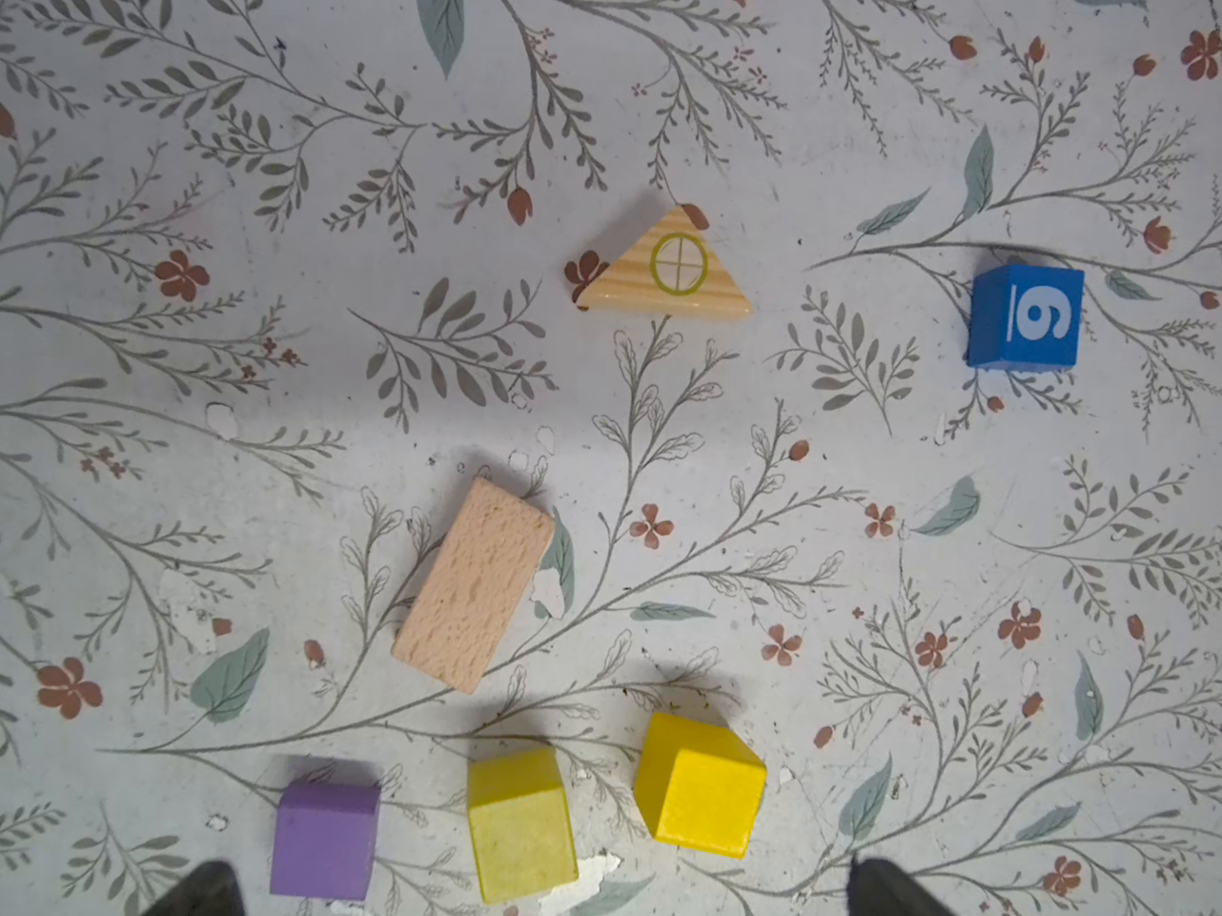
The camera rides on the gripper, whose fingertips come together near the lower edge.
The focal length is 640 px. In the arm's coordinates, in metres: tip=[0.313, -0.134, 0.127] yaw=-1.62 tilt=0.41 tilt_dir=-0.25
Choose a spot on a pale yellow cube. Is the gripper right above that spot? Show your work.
Pale yellow cube: at (521, 826)
Spot straight below the gripper: (515, 665)
Offset right in the picture ≈ 0.001 m
Offset up in the picture ≈ -0.039 m
Picture right, in the arm's axes = (cos(yaw), sin(yaw)) = (cos(-1.62), sin(-1.62)) = (-0.049, -0.999)
Picture up, in the arm's axes = (-sin(yaw), cos(yaw)) = (0.999, -0.049)
Move = offset right * picture right + offset up * picture up = 0.001 * (-0.049, -0.999) + (-0.039) * (0.999, -0.049) = (-0.039, 0.001) m
New position = tip + move = (0.313, -0.134) + (-0.039, 0.001) = (0.274, -0.133) m
Length of the move = sqrt((-0.039)^2 + 0.001^2) = 0.039 m
Lined up (within 0.02 m)? 0.039 >= 0.02, so no
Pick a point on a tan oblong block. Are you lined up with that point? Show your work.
Tan oblong block: at (474, 583)
Spot straight below the gripper: (515, 665)
Offset right in the picture ≈ -0.013 m
Offset up in the picture ≈ 0.029 m
Picture right, in the arm's axes = (cos(yaw), sin(yaw)) = (cos(-1.62), sin(-1.62)) = (-0.049, -0.999)
Picture up, in the arm's axes = (-sin(yaw), cos(yaw)) = (0.999, -0.049)
Move = offset right * picture right + offset up * picture up = -0.013 * (-0.049, -0.999) + 0.029 * (0.999, -0.049) = (0.030, 0.012) m
New position = tip + move = (0.313, -0.134) + (0.030, 0.012) = (0.343, -0.122) m
Length of the move = sqrt(0.030^2 + 0.012^2) = 0.032 m
Lined up (within 0.02 m)? 0.032 >= 0.02, so no
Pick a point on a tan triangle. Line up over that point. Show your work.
Tan triangle: at (666, 267)
Spot straight below the gripper: (515, 665)
Offset right in the picture ≈ 0.047 m
Offset up in the picture ≈ 0.121 m
Picture right, in the arm's axes = (cos(yaw), sin(yaw)) = (cos(-1.62), sin(-1.62)) = (-0.049, -0.999)
Picture up, in the arm's axes = (-sin(yaw), cos(yaw)) = (0.999, -0.049)
Move = offset right * picture right + offset up * picture up = 0.047 * (-0.049, -0.999) + 0.121 * (0.999, -0.049) = (0.119, -0.053) m
New position = tip + move = (0.313, -0.134) + (0.119, -0.053) = (0.432, -0.187) m
Length of the move = sqrt(0.119^2 + (-0.053)^2) = 0.130 m
Lined up already (within 0.02 m)? 0.130 >= 0.02, so no
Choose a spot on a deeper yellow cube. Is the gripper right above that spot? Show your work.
Deeper yellow cube: at (700, 786)
Spot straight below the gripper: (515, 665)
Offset right in the picture ≈ 0.057 m
Offset up in the picture ≈ -0.029 m
Picture right, in the arm's axes = (cos(yaw), sin(yaw)) = (cos(-1.62), sin(-1.62)) = (-0.049, -0.999)
Picture up, in the arm's axes = (-sin(yaw), cos(yaw)) = (0.999, -0.049)
Move = offset right * picture right + offset up * picture up = 0.057 * (-0.049, -0.999) + (-0.029) * (0.999, -0.049) = (-0.032, -0.056) m
New position = tip + move = (0.313, -0.134) + (-0.032, -0.056) = (0.281, -0.190) m
Length of the move = sqrt((-0.032)^2 + (-0.056)^2) = 0.064 m
Lined up (within 0.02 m)? 0.064 >= 0.02, so no
